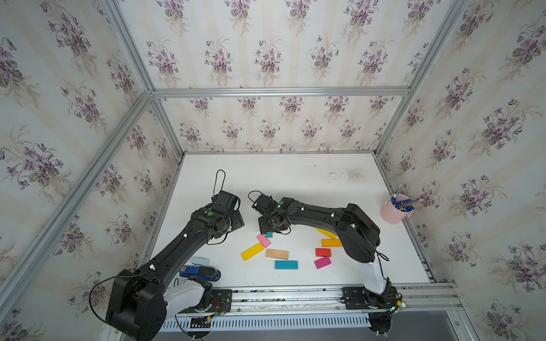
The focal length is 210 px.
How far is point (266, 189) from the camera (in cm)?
109.7
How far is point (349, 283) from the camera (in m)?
0.806
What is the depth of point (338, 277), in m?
0.818
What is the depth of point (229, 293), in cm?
76.0
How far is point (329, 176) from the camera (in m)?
1.124
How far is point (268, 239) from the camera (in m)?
0.896
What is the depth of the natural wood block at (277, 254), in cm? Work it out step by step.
Real size ≈ 9.4 cm
Edges: (266, 252), (288, 255)
Apparent size = √((288 - 266)² + (255 - 252)²) = 22 px
Distance from the camera = focal length × real size / apparent size = 210 × 9.4 / 22 = 89.7 cm
